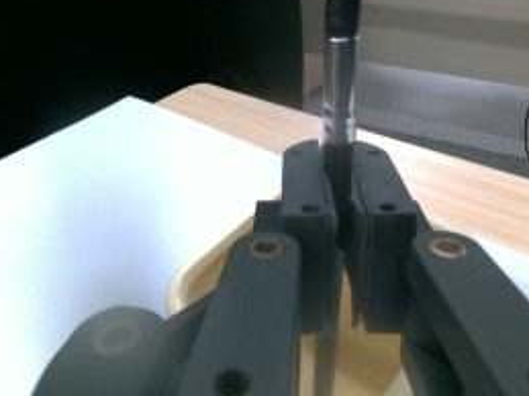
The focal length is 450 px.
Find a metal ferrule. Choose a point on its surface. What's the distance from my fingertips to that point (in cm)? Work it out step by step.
Where the fingertips would meet: pixel (328, 176), depth ≈ 11.2 cm
Metal ferrule: pixel (340, 45), depth ≈ 8.2 cm
Forward = object depth - fingertip depth = 8.2 - 11.2 = -3.0 cm
Right of the fingertips ≈ 0.0 cm
Down from the fingertips ≈ -2.6 cm
Straight-line distance = sqrt(forward^2 + right^2 + down^2) = sqrt((-3.0)^2 + 0.0^2 + (-2.6)^2) = 4.0 cm
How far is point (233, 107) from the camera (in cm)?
53.1
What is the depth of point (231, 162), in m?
0.39
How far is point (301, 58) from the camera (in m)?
1.29
